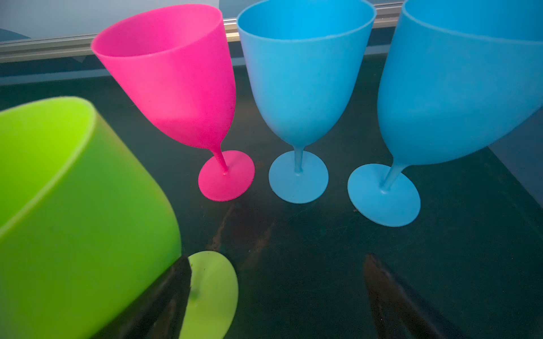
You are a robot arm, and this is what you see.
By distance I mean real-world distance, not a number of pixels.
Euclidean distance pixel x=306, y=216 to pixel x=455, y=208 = 0.154 metres.
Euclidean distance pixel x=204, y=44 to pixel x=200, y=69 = 0.013 metres.
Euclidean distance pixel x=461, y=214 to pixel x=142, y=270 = 0.271 metres.
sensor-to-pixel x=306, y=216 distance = 0.208 metres.
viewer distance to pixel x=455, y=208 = 0.199 metres.
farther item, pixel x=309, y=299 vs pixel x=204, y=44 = Pixel x=309, y=299.
